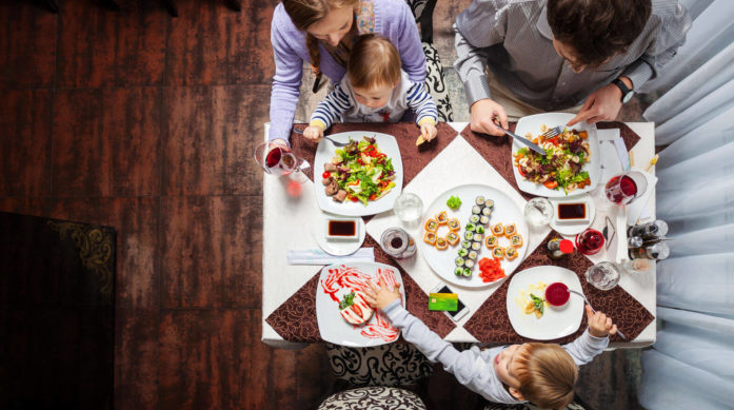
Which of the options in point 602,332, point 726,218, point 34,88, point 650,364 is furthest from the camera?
point 34,88

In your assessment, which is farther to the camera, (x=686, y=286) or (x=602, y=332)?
(x=686, y=286)

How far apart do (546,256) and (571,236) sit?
12 cm

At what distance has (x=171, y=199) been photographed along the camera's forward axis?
2.56m

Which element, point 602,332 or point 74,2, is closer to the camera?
point 602,332

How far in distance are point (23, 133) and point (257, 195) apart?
1592 mm

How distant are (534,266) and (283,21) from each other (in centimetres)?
127

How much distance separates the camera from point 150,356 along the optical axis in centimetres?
248

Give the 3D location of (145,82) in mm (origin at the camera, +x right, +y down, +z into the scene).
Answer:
(-1410, -781, 2643)

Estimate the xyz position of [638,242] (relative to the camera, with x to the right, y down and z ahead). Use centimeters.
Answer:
(98, 14, 143)

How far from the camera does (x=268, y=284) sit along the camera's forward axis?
1544 millimetres

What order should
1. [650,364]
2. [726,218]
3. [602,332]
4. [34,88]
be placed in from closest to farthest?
[602,332]
[726,218]
[650,364]
[34,88]

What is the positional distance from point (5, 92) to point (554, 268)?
11.2ft

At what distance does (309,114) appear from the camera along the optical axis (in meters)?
2.47

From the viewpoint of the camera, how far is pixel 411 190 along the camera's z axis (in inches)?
60.9

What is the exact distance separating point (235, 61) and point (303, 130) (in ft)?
4.17

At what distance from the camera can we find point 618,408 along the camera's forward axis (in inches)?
86.8

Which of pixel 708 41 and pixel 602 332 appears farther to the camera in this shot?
pixel 708 41

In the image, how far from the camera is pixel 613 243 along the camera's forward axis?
147 centimetres

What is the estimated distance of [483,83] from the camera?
164 cm

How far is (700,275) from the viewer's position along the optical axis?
167 centimetres

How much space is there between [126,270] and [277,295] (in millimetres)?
1507

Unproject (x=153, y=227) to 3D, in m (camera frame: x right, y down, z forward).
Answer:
(-1.32, 0.14, 2.55)
